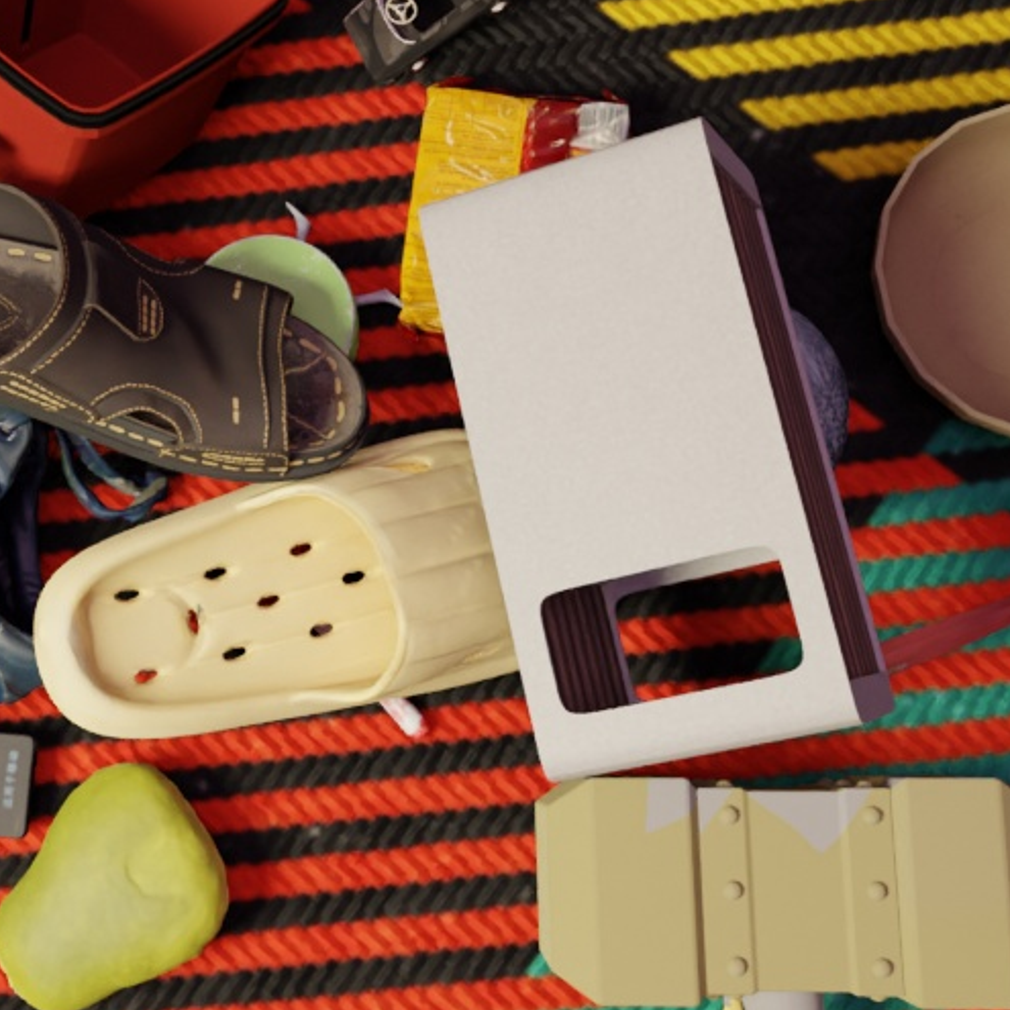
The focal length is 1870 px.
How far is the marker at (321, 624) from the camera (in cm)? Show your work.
Edges: (302, 482), (302, 715)
True size across the line of sight ≈ 10.5 cm
Size in the image = 715 - 482 = 233 px
Depth = focal length · true size / size in the image = 1870 · 10.5 / 233 = 84.3 cm
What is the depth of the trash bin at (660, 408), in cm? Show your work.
Edges: (577, 157), (731, 751)
True size across the line of sight ≈ 24.4 cm
Size in the image = √((731 - 577)² + (751 - 157)²) = 614 px
Depth = focal length · true size / size in the image = 1870 · 24.4 / 614 = 74.3 cm
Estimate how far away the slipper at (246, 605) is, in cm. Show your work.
Edges: (44, 687), (493, 553)
True size across the line of sight ≈ 19.8 cm
Size in the image = √((493 - 44)² + (687 - 553)²) = 469 px
Depth = focal length · true size / size in the image = 1870 · 19.8 / 469 = 78.9 cm
